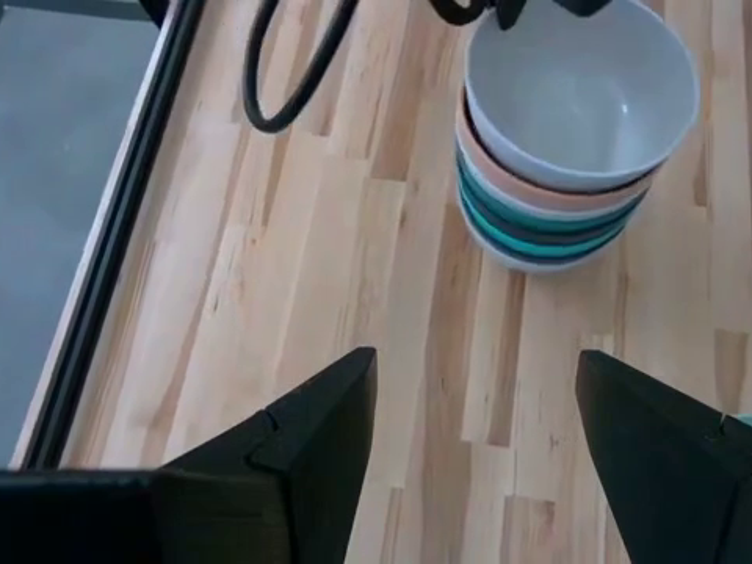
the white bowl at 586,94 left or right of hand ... Right.
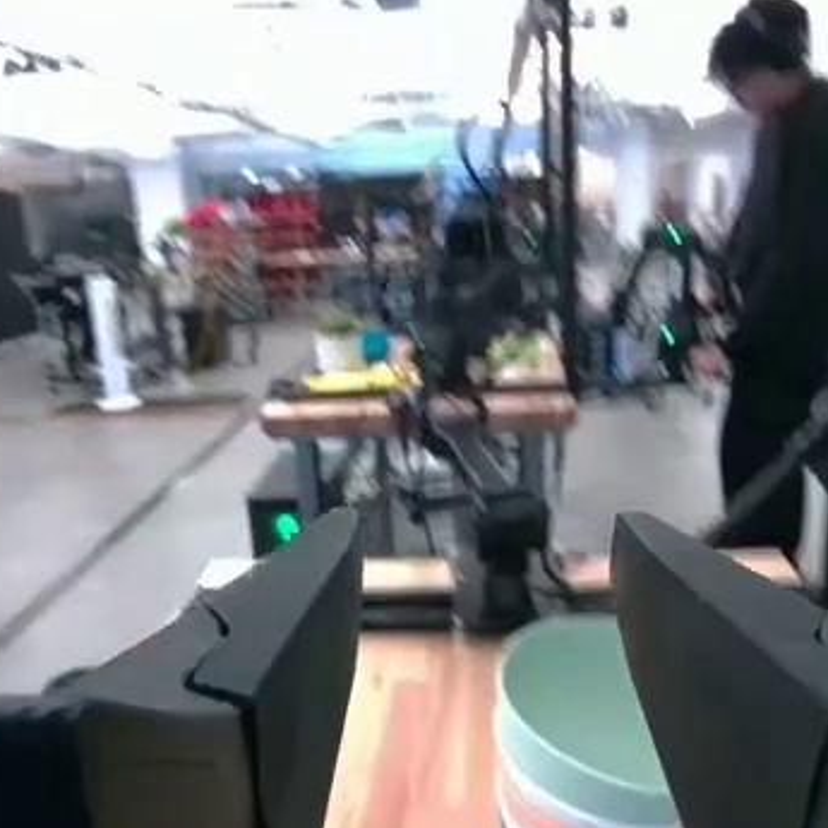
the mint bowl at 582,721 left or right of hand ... Right.
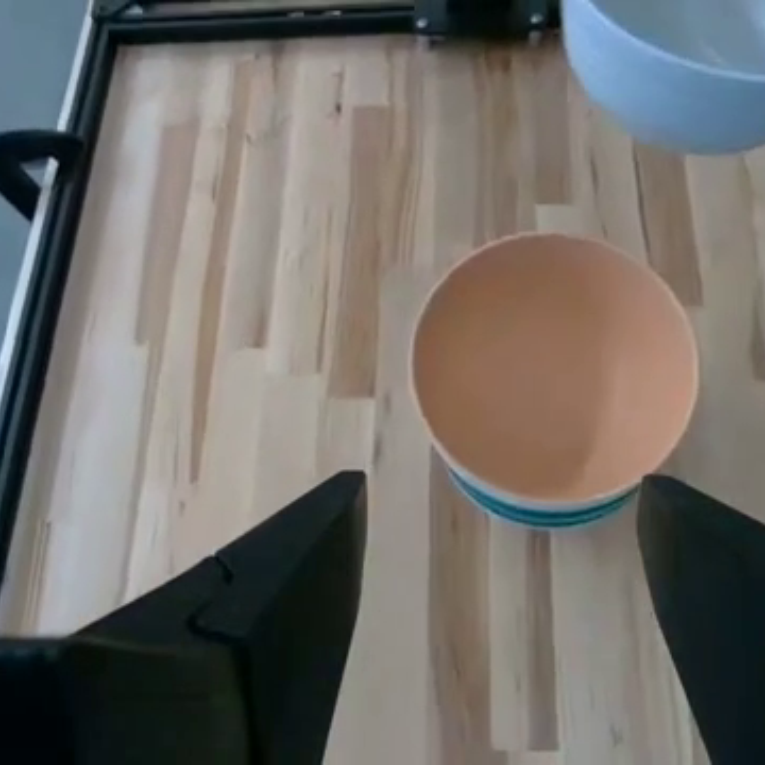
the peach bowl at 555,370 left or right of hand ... Right.
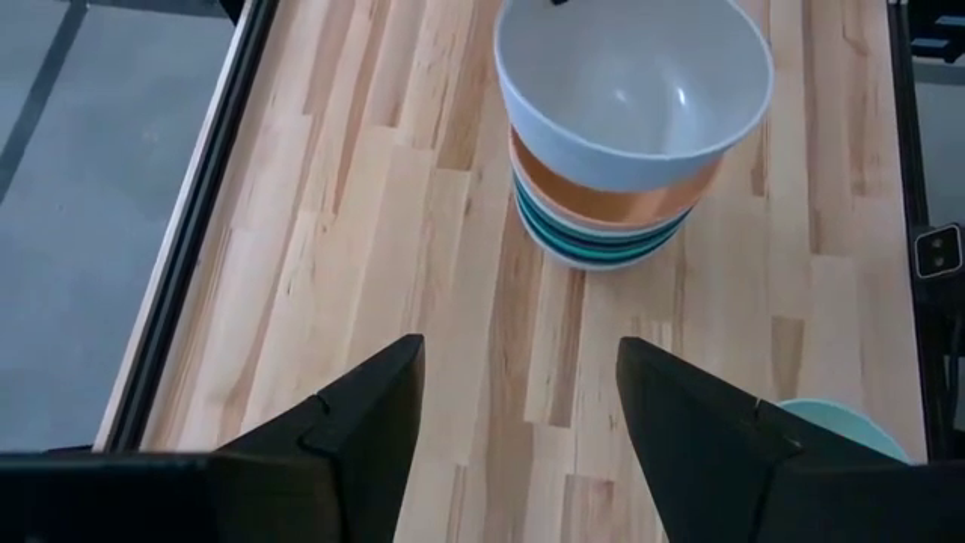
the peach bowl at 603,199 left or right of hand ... Right.
